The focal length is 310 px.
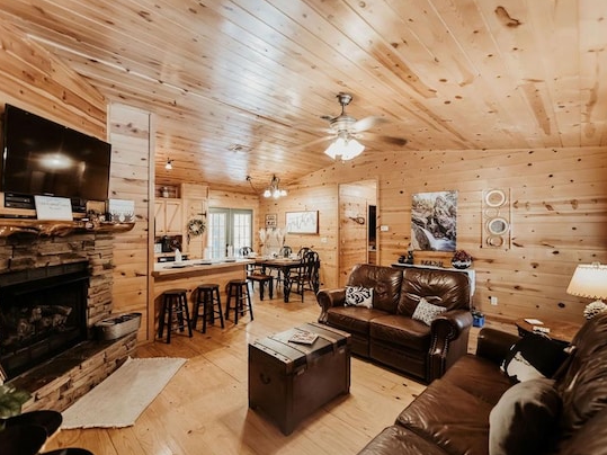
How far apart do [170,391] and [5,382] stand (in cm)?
116

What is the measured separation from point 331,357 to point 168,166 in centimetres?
481

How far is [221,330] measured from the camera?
434 centimetres

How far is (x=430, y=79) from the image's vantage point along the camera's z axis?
8.22ft

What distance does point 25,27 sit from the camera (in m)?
2.30

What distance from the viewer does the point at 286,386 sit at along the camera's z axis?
2208 millimetres

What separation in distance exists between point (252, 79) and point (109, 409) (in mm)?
3059

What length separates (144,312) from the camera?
3.86 meters

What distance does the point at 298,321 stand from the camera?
485cm

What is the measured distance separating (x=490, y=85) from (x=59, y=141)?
11.9 ft

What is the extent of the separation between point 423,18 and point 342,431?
2.76 m

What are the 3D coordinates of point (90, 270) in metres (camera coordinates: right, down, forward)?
(-2.20, 0.45, 3.17)

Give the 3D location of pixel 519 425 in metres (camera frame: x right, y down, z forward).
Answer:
(0.87, 0.79, 1.24)

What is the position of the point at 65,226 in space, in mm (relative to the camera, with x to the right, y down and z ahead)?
(-1962, -4, 2535)

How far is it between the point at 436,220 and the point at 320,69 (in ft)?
12.5

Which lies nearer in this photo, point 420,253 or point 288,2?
point 288,2

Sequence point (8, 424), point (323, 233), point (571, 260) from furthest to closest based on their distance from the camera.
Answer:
1. point (323, 233)
2. point (571, 260)
3. point (8, 424)

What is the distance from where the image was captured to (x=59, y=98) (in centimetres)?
278

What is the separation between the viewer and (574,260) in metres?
4.21

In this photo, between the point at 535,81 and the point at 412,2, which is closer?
the point at 412,2

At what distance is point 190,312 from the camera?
4.49m

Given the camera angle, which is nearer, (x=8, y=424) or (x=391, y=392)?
(x=8, y=424)

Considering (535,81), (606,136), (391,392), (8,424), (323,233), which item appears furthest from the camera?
(323,233)
